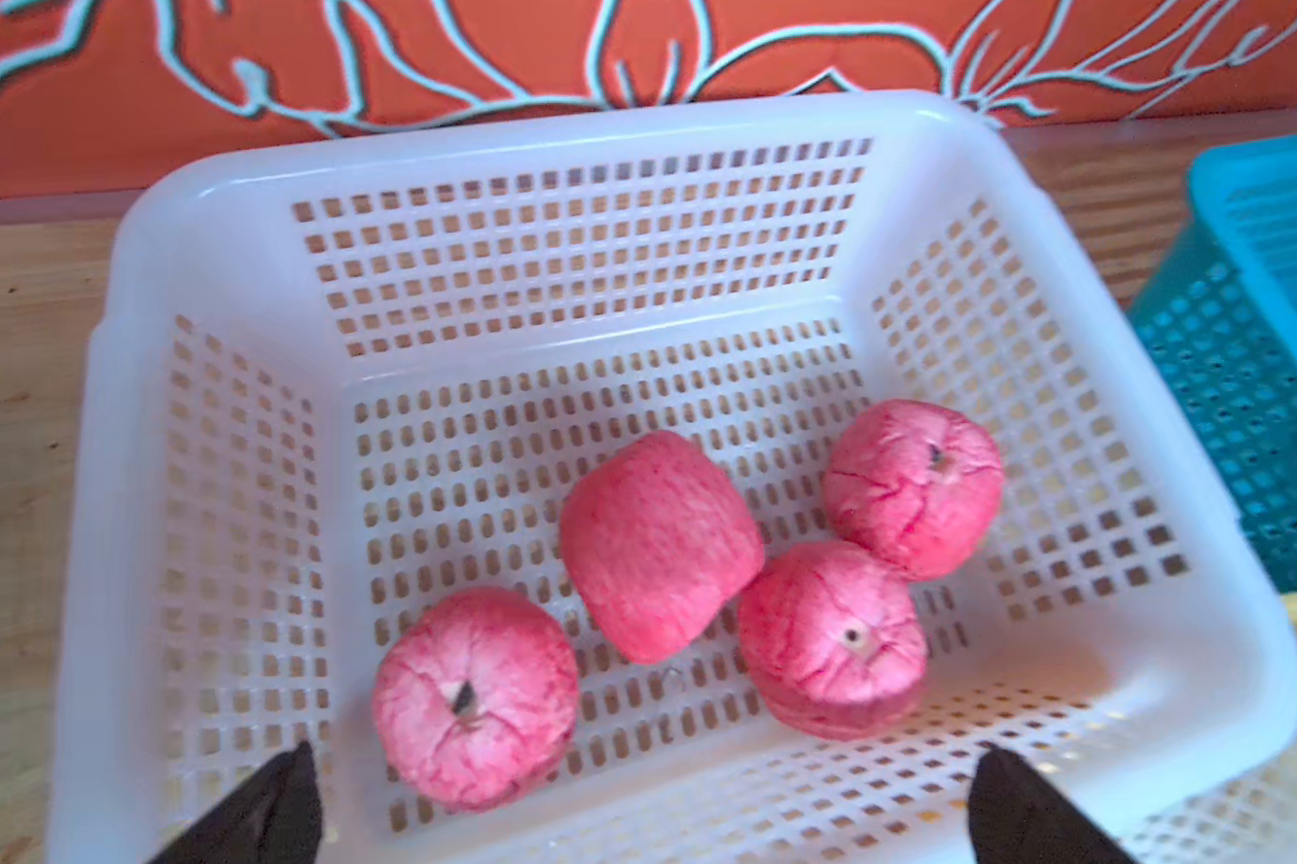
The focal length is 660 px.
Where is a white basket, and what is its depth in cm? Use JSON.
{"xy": [397, 327], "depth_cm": 30.2}
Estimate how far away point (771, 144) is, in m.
0.288
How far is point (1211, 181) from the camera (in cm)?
30.5
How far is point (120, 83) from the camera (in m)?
0.315
